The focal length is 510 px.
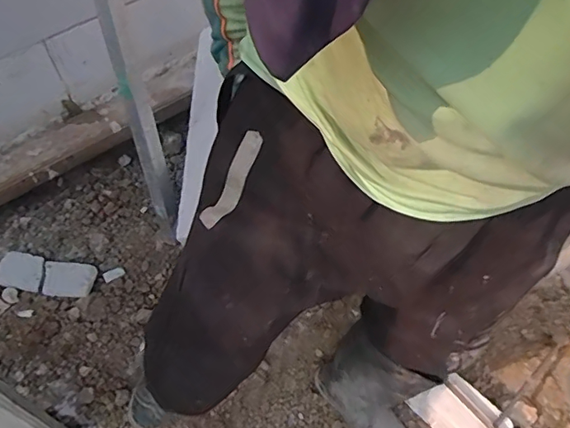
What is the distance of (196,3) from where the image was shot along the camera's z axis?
1325 millimetres

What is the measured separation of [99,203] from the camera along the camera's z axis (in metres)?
1.26

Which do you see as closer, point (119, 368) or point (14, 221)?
point (119, 368)

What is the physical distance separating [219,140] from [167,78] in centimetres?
93.1

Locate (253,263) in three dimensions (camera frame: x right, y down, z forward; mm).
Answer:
(-32, 51, 513)

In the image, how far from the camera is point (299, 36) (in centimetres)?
22.9

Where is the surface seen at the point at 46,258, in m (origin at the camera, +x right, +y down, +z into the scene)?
(-0.532, 0.098, 1.136)

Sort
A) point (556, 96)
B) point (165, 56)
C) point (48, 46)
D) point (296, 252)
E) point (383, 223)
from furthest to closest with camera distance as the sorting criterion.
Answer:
point (165, 56)
point (48, 46)
point (296, 252)
point (383, 223)
point (556, 96)

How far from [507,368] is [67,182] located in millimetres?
1165

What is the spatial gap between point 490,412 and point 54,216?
107.6 cm

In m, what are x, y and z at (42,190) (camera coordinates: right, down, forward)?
(-0.597, -0.058, 1.254)

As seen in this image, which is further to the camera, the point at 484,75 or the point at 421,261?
the point at 421,261

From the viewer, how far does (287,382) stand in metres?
1.12

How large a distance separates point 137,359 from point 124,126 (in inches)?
21.62

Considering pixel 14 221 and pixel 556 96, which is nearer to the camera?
pixel 556 96

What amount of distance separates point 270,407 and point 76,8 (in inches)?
38.78

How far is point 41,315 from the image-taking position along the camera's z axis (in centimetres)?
106.3

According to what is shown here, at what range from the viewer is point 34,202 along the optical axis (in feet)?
4.06

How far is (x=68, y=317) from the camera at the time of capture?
3.487 feet

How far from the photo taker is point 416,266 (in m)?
0.50

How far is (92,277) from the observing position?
3.660 ft

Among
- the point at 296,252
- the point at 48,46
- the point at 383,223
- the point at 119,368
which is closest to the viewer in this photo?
the point at 383,223

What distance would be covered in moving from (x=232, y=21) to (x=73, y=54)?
2.905 ft
